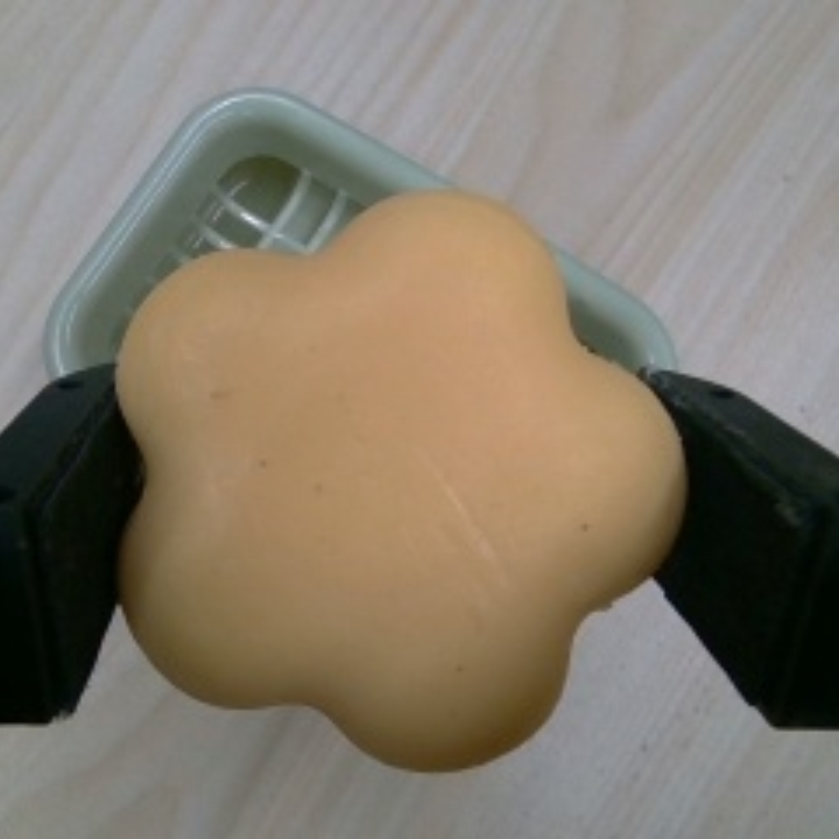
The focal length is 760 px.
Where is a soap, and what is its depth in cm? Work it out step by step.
Pixel: (414, 498)
Edge pixels: (396, 197), (406, 767)
Size in the image = sqrt((406 - 396)^2 + (767 - 197)^2) = 570 px
True size: about 6.0 cm
Distance from the camera = focal length * true size / size in the image = 760 * 6.0 / 570 = 8.0 cm
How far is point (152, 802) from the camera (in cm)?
17.6
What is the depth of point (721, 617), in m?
0.082
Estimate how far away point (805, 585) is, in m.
0.071
